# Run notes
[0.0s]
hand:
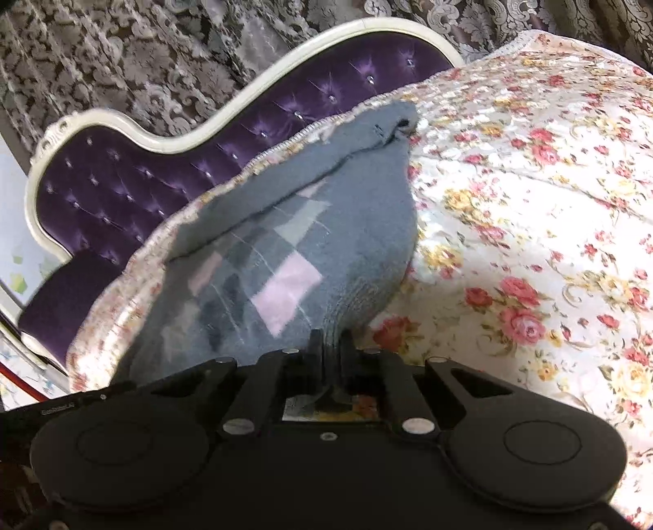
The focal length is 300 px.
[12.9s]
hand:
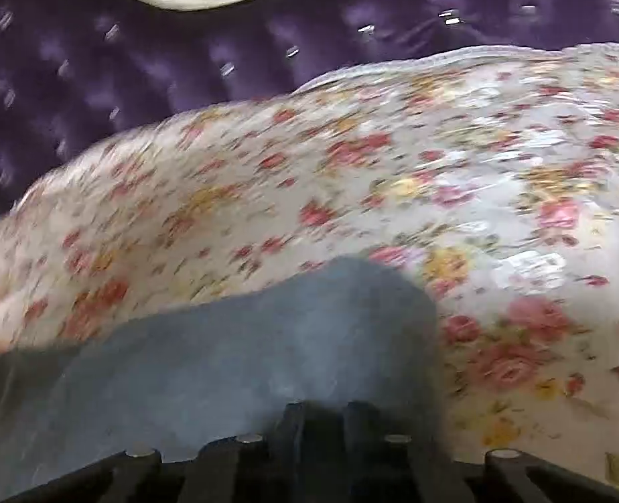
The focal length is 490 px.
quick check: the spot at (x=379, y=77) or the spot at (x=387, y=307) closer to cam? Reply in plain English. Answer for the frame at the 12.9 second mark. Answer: Of the two, the spot at (x=379, y=77) and the spot at (x=387, y=307), the one nearest the camera is the spot at (x=387, y=307).
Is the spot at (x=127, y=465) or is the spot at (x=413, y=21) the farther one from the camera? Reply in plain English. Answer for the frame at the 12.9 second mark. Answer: Comparing the spot at (x=413, y=21) and the spot at (x=127, y=465), the more distant object is the spot at (x=413, y=21).
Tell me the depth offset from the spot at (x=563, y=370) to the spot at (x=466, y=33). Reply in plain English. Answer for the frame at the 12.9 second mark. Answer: The depth of the spot at (x=466, y=33) exceeds that of the spot at (x=563, y=370) by 320 millimetres.
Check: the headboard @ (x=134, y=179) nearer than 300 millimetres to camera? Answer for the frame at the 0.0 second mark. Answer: no
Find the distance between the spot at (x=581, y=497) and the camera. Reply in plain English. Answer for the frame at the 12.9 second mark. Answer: Seen from the camera, the spot at (x=581, y=497) lies at a depth of 66 millimetres.
